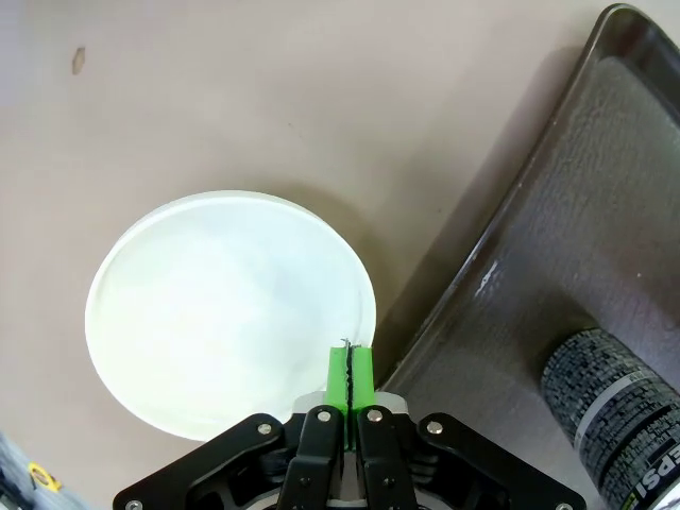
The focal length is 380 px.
the Pepsi can at column 617, row 414 z-depth: 0.112 meters.
pixel column 398, row 334 z-depth: 0.190 meters.
pixel column 546, row 402 z-depth: 0.172 meters.
pixel column 171, row 277 z-depth: 0.158 meters.
pixel column 90, row 403 z-depth: 0.220 meters.
pixel column 85, row 398 z-depth: 0.220 meters.
distance from camera to pixel column 602, row 172: 0.158 meters.
estimated 3D distance, pixel column 546, row 402 to the Pepsi can at column 617, row 414: 0.062 meters.
